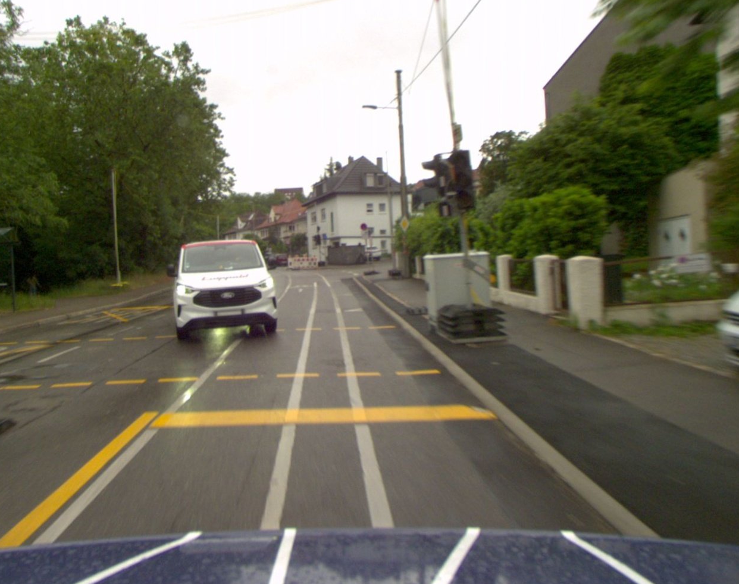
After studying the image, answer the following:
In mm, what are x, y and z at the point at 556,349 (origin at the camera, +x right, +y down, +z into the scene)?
(2749, 849, 8809)

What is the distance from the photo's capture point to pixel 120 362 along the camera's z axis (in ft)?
28.6

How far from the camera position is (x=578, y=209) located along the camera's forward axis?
1055 cm

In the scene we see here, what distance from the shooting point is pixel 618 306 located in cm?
1076

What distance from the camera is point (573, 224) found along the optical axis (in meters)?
11.0

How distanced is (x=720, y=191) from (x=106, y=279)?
1072 inches

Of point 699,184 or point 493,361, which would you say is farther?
point 699,184

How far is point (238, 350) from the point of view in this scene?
9.53 metres

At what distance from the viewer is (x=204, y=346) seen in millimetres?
10023

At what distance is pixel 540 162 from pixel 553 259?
7824mm

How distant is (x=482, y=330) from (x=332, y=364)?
7.54 ft

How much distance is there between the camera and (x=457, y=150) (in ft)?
28.7

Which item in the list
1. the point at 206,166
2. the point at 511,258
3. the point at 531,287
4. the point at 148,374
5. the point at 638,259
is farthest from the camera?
the point at 206,166

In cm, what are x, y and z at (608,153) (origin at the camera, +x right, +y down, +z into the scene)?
(680, -405, 1673)

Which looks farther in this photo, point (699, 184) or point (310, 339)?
point (699, 184)

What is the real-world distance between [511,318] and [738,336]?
6.29 meters

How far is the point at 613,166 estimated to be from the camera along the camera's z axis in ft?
57.6

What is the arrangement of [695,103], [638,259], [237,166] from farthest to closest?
[237,166]
[638,259]
[695,103]

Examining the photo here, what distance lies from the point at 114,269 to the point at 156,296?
6653mm

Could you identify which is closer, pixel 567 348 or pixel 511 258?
pixel 567 348

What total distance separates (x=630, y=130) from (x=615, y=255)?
28.1ft

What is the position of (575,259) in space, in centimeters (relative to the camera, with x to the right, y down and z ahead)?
(369, -63, 1064)

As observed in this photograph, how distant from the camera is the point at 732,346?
6.14 meters
